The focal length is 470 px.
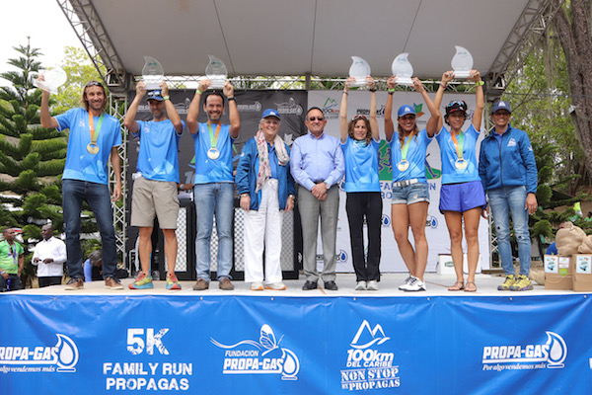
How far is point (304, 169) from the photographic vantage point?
381 cm

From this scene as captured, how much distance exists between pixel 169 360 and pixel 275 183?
1528 mm

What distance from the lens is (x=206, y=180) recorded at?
12.2ft

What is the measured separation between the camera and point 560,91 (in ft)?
53.6

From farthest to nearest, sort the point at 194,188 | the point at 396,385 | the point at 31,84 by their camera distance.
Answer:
the point at 31,84 > the point at 194,188 > the point at 396,385

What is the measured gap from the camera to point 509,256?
3.88 meters

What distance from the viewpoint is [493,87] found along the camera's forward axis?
6945 mm

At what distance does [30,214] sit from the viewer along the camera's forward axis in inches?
440

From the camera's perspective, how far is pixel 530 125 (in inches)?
802

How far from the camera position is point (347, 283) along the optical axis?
4.36m

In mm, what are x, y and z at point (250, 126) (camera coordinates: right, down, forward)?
(-705, -1083, 7227)

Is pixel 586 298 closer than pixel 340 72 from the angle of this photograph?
Yes

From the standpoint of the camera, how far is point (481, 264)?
22.4 ft

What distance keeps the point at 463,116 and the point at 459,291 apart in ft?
4.57

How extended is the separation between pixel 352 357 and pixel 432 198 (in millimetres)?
4423

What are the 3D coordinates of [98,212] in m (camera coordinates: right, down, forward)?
(-1.59, 0.12, 3.77)

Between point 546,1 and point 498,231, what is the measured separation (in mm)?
3417

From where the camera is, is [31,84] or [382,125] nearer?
[382,125]

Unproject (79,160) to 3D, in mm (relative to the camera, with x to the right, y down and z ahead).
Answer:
(-1685, -288, 3660)

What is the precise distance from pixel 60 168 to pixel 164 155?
9.44m

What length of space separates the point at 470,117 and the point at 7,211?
10306mm

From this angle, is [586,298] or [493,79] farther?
[493,79]

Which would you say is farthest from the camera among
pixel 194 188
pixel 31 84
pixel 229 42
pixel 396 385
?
pixel 31 84
